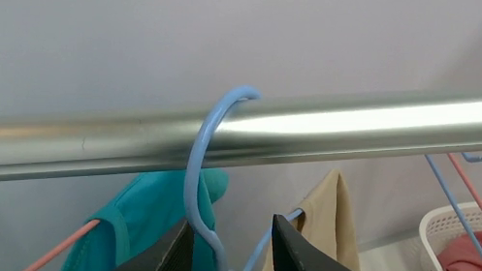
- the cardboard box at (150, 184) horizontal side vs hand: No cardboard box visible.
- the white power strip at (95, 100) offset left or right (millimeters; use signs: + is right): Not visible.
